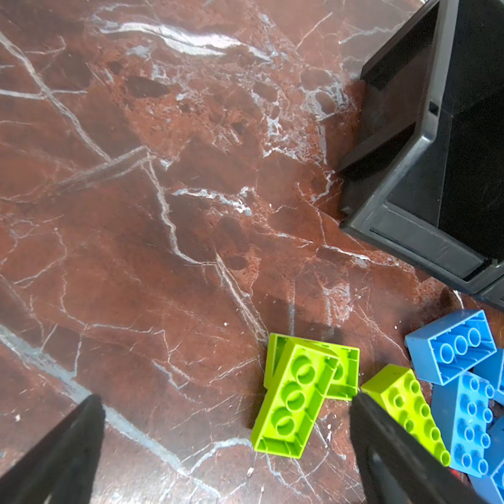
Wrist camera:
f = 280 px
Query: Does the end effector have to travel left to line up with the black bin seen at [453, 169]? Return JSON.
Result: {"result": false}
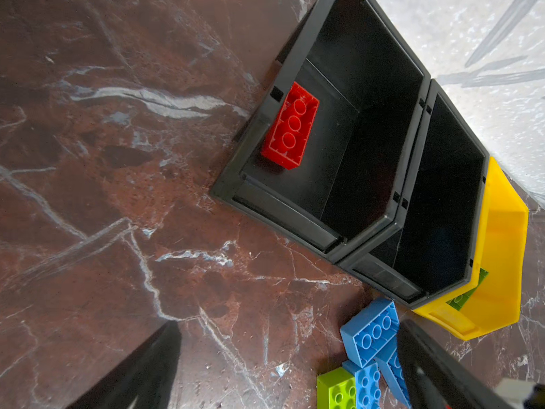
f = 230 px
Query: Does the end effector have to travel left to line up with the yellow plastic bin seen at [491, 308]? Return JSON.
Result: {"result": false}
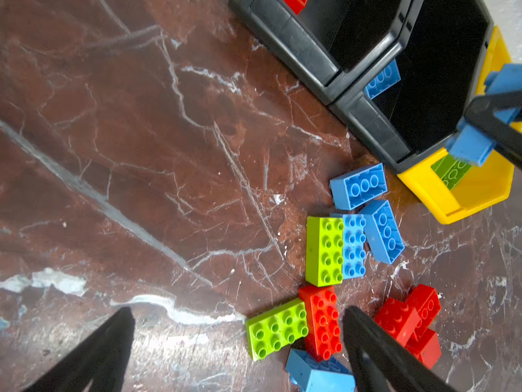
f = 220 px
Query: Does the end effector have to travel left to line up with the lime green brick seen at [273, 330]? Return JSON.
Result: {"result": false}
